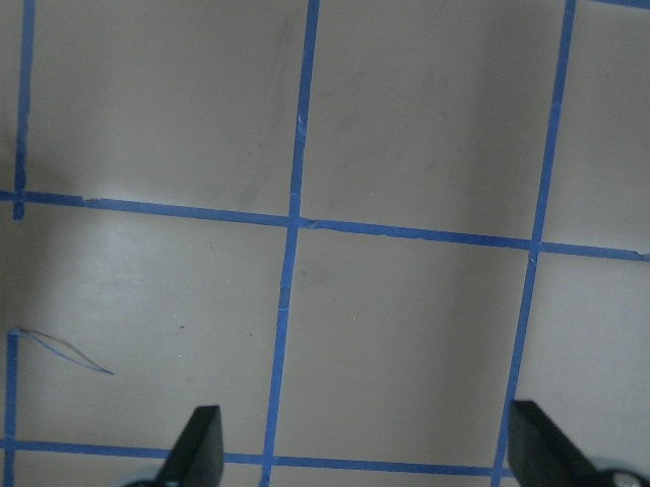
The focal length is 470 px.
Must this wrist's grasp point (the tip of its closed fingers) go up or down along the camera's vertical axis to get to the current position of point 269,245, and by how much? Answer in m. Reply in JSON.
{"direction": "up", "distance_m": 0.056}

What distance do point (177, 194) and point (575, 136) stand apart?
1.253ft

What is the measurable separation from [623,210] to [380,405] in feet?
1.018

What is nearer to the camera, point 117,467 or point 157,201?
point 157,201

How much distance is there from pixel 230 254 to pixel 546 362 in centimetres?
33.7

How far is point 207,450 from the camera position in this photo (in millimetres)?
129

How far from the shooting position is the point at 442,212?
45.4 cm

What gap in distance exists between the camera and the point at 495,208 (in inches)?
18.03

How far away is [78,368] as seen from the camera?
445 millimetres

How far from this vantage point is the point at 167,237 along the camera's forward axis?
0.437 metres

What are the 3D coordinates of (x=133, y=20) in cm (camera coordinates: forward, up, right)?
(41.2, 19.5, -16.9)

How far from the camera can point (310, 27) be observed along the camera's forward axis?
424 millimetres

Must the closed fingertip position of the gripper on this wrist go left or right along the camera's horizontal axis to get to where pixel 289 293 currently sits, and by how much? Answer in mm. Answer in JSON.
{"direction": "left", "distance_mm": 47}

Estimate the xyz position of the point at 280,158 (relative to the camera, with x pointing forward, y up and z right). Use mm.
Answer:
(436, 78, -43)

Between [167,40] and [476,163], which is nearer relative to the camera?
[167,40]

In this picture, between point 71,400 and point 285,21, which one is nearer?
point 285,21

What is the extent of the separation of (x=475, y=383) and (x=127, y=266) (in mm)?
359

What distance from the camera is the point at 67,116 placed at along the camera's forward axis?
1.367 ft

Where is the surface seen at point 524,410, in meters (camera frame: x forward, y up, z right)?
(0.136, -0.048, 0.057)

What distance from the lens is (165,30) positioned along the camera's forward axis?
0.414 meters

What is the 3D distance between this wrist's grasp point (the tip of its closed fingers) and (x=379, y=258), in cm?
30.1

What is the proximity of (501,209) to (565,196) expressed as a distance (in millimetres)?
65

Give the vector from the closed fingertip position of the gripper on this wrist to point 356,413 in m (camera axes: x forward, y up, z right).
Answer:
(0.313, -0.113, 0.018)

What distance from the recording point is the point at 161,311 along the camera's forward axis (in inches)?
17.52

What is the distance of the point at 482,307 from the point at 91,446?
1.330 feet
